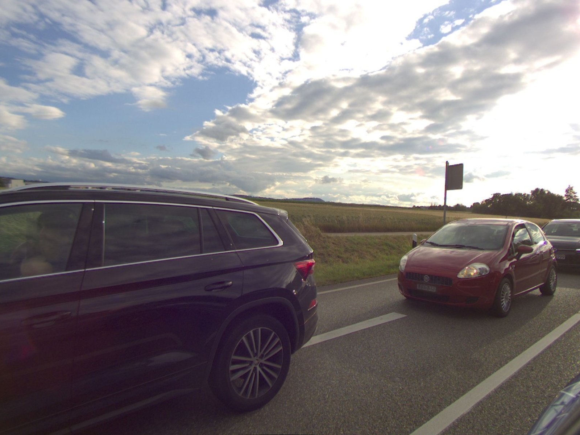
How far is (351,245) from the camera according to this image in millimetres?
14709

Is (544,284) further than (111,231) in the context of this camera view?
Yes

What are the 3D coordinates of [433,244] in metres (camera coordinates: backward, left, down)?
(-6.36, -2.50, 0.46)

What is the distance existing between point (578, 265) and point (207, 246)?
431 inches

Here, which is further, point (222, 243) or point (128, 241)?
point (222, 243)

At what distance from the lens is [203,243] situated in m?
2.67

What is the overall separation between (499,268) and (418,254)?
120 centimetres

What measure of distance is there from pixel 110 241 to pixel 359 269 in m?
8.53

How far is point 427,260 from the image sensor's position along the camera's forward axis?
584 centimetres

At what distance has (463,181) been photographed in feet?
47.8

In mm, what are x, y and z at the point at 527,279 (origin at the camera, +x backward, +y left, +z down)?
(-6067, -3932, 991)

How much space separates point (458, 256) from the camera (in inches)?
224

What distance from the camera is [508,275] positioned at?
18.4 feet

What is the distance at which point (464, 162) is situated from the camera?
1431 centimetres

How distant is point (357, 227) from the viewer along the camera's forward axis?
21.7m

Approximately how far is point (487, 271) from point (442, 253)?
73cm

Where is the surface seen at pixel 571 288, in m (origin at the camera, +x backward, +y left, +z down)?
(-7.66, -5.88, 1.42)

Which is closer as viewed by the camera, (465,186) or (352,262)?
(352,262)

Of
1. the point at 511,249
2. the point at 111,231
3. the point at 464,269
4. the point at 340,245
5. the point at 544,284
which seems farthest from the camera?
the point at 340,245

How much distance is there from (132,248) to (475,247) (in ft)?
17.8

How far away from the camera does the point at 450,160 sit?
15.1m

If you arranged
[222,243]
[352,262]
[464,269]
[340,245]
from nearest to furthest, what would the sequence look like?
1. [222,243]
2. [464,269]
3. [352,262]
4. [340,245]

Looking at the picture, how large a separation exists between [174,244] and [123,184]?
22.8 inches
